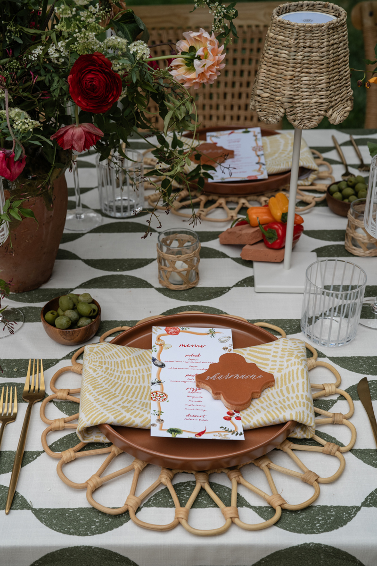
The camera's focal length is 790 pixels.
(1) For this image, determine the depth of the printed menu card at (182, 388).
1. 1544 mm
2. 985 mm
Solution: 2
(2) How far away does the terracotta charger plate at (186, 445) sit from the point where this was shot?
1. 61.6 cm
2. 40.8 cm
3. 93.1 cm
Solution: 3
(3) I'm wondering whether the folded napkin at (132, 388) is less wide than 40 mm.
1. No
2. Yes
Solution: 1
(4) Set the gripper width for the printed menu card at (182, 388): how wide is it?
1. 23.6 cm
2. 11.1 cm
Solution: 2
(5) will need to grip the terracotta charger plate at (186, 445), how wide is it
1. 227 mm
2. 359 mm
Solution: 1
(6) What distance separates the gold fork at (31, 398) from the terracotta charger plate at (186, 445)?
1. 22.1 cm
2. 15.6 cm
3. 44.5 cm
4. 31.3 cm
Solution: 1
